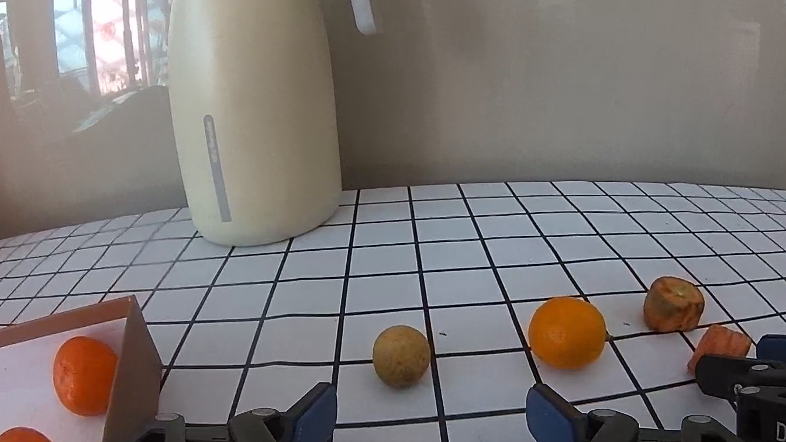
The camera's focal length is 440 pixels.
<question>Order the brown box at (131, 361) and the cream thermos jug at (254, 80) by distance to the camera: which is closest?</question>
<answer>The brown box.</answer>
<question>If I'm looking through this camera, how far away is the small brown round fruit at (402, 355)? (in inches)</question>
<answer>Roughly 7.2 in.</answer>
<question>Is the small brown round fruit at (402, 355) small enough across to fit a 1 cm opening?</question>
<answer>No.</answer>
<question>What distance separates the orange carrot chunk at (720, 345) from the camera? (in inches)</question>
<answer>Roughly 6.9 in.</answer>
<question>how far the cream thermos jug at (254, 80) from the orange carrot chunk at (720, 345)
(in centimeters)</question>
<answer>Roughly 31.3 cm.</answer>
